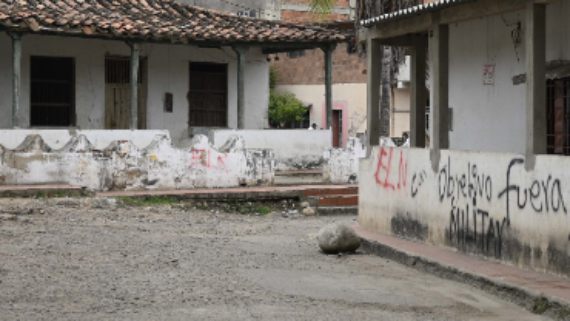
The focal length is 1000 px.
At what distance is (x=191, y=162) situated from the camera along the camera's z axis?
1996cm

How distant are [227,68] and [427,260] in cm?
1546

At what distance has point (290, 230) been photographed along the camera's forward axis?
15.8 metres

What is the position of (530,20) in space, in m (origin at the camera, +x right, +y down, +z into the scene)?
(2.51, -1.43, 10.04)

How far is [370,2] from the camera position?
71.1 ft

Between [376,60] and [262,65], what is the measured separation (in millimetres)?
11753

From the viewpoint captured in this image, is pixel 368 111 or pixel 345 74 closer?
pixel 368 111

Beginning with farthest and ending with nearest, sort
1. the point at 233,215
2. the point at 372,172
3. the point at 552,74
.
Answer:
the point at 233,215 > the point at 372,172 > the point at 552,74

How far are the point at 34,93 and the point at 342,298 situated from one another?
16102 mm

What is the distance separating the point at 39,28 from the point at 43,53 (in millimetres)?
2795

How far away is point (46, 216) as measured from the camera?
15.7 metres

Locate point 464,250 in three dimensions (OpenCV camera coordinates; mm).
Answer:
(2104, 1058, 11541)

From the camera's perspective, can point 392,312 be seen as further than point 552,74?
No

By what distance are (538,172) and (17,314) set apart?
5.14m

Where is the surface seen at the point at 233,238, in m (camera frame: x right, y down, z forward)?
(-0.73, 1.11, 14.26)

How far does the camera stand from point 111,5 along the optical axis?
24268mm

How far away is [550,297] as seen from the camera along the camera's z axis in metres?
8.39

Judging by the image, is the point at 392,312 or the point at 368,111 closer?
the point at 392,312

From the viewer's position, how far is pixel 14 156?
62.3ft

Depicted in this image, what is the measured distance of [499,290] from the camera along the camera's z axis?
30.3ft

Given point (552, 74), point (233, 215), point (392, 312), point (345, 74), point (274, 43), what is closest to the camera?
point (392, 312)

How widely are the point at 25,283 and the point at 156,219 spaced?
6.88 m

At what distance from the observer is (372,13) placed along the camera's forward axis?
2164cm
